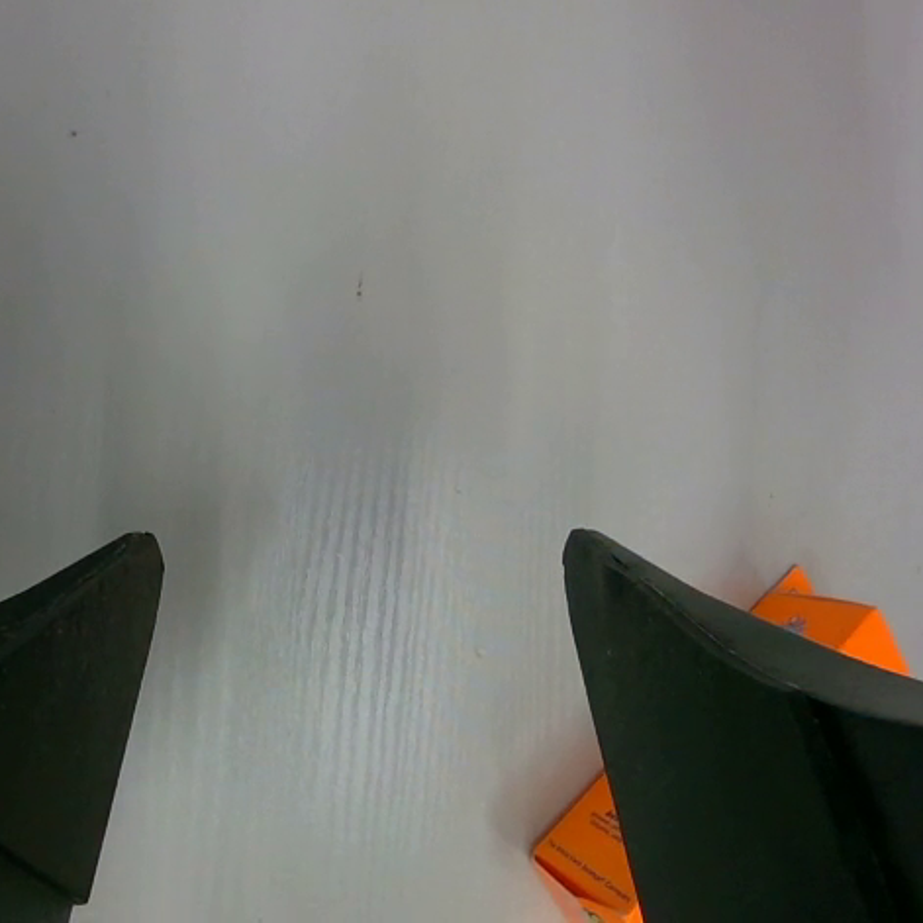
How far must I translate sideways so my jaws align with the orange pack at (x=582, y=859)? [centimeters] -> 6.7 cm right, more or less.
